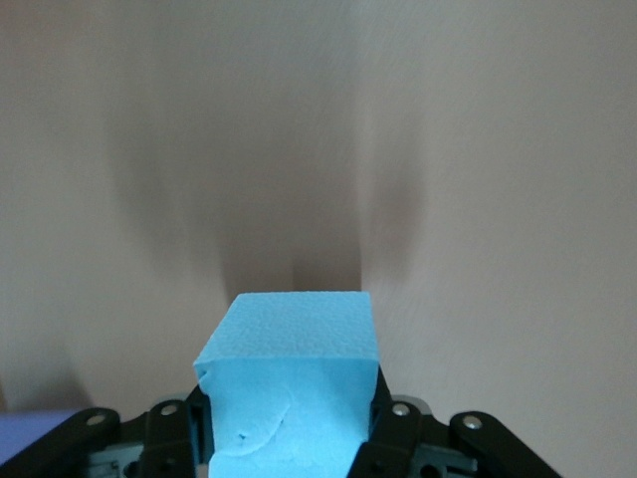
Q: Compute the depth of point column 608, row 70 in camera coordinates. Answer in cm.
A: 16.4 centimeters.
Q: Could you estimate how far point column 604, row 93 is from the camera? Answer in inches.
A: 6.5 inches.
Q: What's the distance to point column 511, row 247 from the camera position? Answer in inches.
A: 7.2 inches.
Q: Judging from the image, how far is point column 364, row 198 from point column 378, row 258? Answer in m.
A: 0.030 meters.
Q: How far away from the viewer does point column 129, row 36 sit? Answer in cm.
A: 16.9 centimeters.
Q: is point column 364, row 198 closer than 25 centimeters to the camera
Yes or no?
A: Yes.
